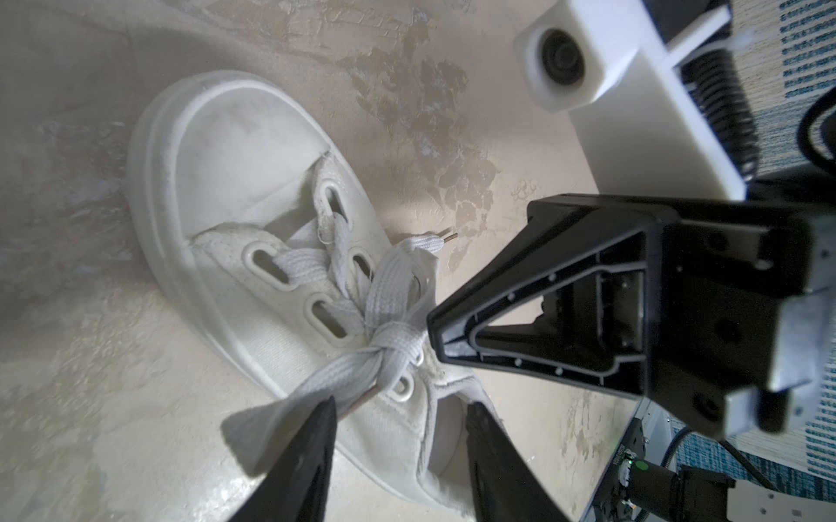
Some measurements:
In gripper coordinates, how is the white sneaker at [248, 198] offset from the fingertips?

5.8 centimetres to the left, 5.4 centimetres up, 5.0 centimetres forward

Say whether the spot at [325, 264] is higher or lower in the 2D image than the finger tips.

higher

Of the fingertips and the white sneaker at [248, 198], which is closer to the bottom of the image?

the fingertips

